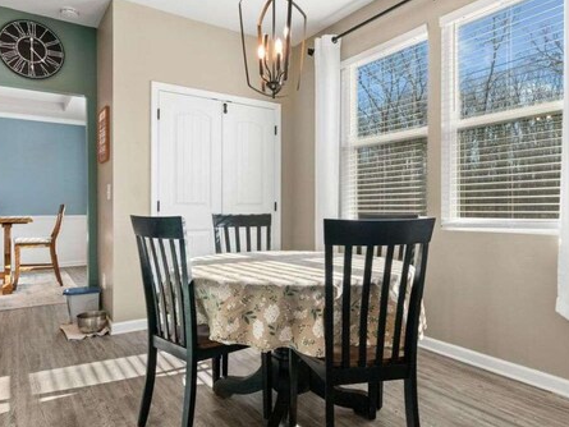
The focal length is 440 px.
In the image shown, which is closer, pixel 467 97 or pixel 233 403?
pixel 233 403

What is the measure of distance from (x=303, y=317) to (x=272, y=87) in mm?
1147

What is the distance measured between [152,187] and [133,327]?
119 cm

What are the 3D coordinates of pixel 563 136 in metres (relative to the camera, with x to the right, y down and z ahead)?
(1.43, -0.40, 2.20)

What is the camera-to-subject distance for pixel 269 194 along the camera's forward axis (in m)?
4.54

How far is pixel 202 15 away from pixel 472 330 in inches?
134

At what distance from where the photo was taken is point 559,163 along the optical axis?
235cm

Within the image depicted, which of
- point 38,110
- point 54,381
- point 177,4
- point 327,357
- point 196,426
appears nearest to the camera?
point 327,357

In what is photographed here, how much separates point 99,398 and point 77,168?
6039 millimetres

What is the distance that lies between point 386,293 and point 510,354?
1541 millimetres

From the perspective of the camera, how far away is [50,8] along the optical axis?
390cm

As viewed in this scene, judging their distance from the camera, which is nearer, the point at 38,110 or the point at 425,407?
the point at 425,407

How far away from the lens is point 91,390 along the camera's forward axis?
2513 millimetres

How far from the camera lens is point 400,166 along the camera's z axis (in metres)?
3.41

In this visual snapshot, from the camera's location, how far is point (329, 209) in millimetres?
3835

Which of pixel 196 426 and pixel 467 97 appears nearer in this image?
pixel 196 426

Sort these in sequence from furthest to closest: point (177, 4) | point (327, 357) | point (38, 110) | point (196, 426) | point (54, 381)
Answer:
1. point (38, 110)
2. point (177, 4)
3. point (54, 381)
4. point (196, 426)
5. point (327, 357)

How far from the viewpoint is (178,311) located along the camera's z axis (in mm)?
1878

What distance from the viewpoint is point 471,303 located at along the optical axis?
2.81 metres

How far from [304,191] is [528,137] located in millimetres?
2277

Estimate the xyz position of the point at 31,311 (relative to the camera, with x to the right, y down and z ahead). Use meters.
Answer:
(-2.46, 0.95, 4.48)

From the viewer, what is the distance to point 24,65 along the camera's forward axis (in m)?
3.98

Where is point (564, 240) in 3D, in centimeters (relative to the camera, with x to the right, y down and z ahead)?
(142, 14, 218)
